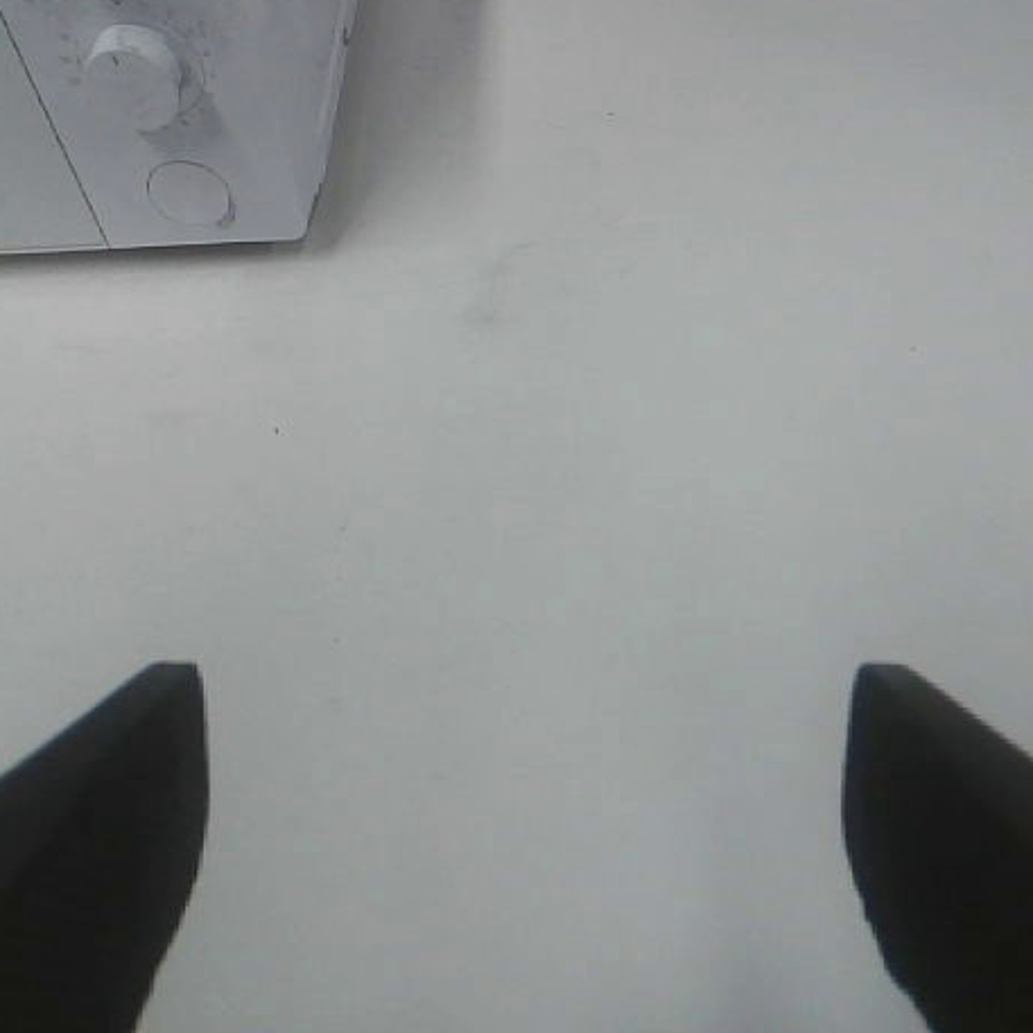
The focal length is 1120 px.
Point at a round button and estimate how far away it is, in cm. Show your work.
Pixel: (134, 73)
Edges: (116, 111), (162, 36)
Apparent size = √((162 − 116)² + (111 − 36)²) = 88 px
True size ≈ 3.5 cm
Distance = focal length × true size / apparent size = 1120 × 3.5 / 88 = 44.5 cm
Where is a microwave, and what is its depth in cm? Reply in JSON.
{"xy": [14, 100], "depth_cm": 46.3}
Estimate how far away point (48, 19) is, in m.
0.435
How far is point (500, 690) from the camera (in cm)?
38.1
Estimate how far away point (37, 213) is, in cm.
50.9
